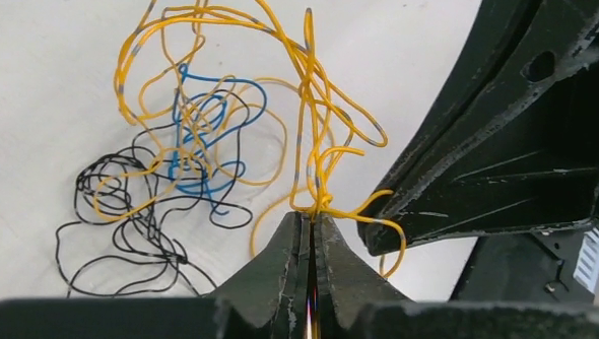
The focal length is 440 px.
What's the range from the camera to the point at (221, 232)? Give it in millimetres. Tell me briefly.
It's about 302 mm away.
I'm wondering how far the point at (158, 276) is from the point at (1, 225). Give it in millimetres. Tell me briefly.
Around 93 mm, point to point.
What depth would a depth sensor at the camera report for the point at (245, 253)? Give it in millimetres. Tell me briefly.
Close to 303 mm.
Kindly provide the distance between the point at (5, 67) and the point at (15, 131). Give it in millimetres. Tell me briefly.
Estimated: 46 mm.
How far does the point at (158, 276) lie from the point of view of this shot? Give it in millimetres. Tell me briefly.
Depth: 279 mm.
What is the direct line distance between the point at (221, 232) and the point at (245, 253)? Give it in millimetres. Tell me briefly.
The distance is about 21 mm.
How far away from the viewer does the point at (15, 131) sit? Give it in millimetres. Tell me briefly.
Looks like 280 mm.
